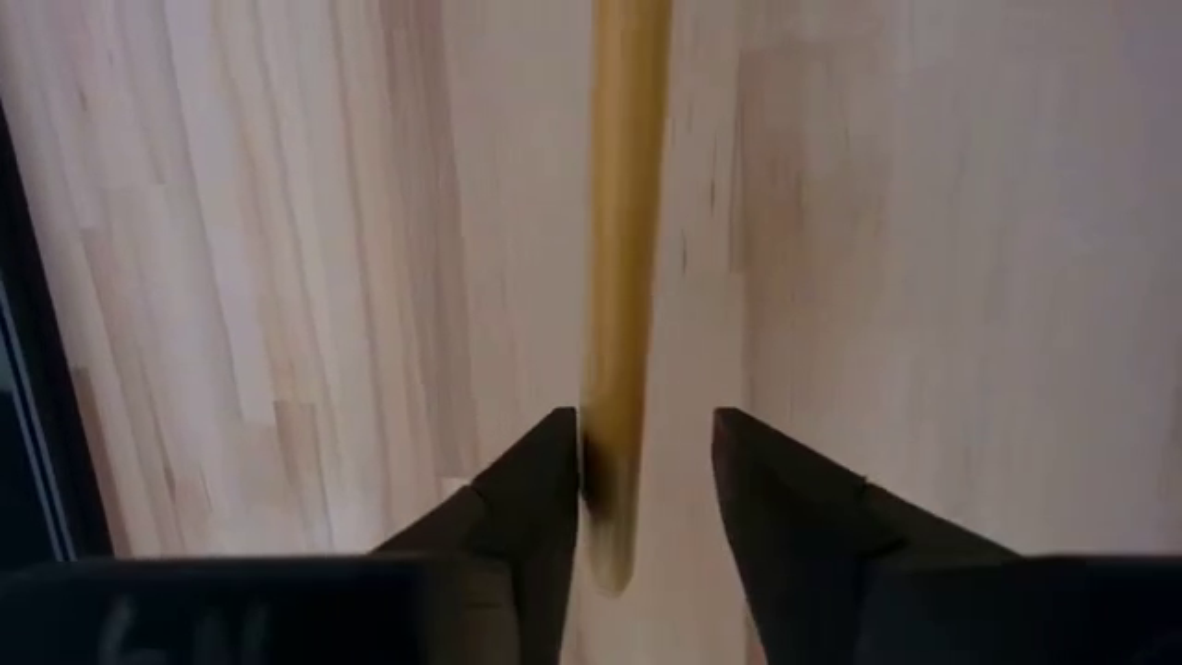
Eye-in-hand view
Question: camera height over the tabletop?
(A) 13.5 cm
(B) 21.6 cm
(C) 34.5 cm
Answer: B

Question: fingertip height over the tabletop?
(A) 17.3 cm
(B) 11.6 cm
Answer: B

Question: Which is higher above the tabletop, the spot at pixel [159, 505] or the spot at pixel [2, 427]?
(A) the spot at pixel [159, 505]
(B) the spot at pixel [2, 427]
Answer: B

